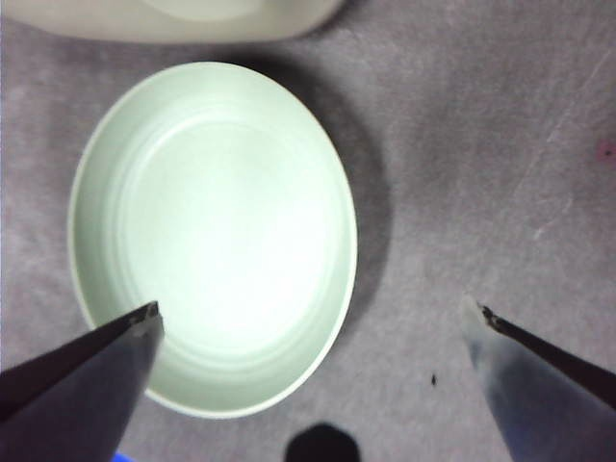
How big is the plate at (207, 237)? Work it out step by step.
Physical size ≈ 19.8 cm
Opposite edges: (213, 63), (213, 418)
Size in the image = 418 − 63 = 355 px
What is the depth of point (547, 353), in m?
0.099
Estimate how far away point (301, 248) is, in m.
0.243
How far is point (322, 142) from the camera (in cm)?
21.8
